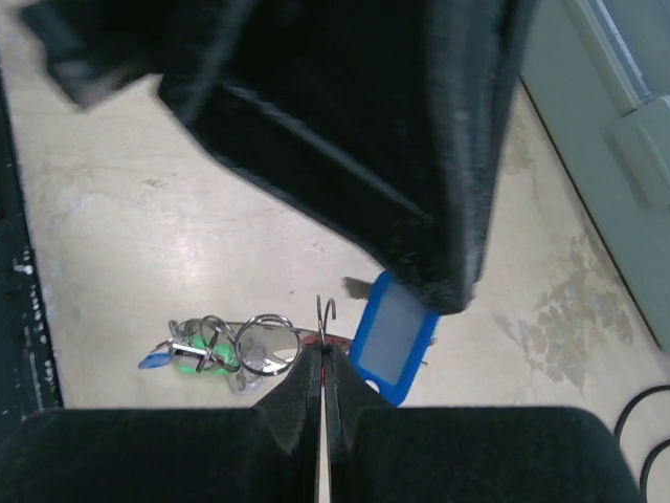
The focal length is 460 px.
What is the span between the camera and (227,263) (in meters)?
0.37

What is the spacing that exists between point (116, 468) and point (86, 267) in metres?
0.34

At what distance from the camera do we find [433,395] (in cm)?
39.4

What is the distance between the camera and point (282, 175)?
0.10m

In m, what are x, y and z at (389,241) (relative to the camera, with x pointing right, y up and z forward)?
(0.013, 0.002, 0.106)

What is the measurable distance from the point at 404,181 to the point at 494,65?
0.083 ft

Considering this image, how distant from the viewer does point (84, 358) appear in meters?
0.32

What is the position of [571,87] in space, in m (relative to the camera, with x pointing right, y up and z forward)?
(0.241, 0.167, 0.466)

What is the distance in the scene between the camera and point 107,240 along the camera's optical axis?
0.34 metres

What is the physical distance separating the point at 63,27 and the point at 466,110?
68mm

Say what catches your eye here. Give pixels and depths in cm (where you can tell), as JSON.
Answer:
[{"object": "keyring", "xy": [322, 327]}, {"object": "blue-headed key", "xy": [391, 341], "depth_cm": 13.2}]

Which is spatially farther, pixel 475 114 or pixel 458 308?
pixel 458 308

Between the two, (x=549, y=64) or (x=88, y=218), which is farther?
(x=549, y=64)

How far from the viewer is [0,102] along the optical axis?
0.34 m

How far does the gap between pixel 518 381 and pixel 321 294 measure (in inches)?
8.09

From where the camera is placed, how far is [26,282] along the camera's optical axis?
1.041ft

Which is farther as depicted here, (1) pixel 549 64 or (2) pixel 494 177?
(1) pixel 549 64

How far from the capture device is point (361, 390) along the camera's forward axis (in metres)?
0.10
